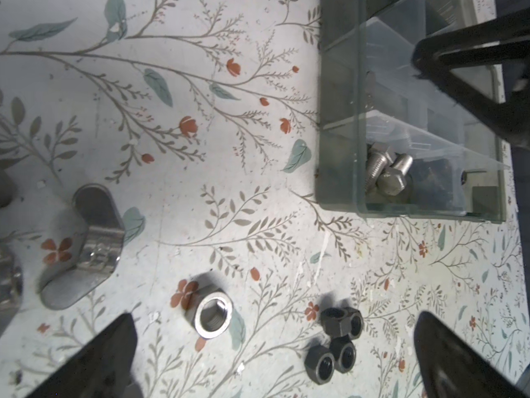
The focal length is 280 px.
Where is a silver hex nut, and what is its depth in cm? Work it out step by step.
Position in the image: (214, 310)
Edge pixels: (196, 291), (224, 331)
Apparent size = sqrt((224 - 196)**2 + (331 - 291)**2) = 49 px
Actual size ~ 2.7 cm
Depth = focal length * actual size / apparent size = 280 * 2.7 / 49 = 15.4 cm
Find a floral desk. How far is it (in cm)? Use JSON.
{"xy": [178, 48], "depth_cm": 17.4}
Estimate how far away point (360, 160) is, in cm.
19.6
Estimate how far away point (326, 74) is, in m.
0.237
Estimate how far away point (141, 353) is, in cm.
14.9
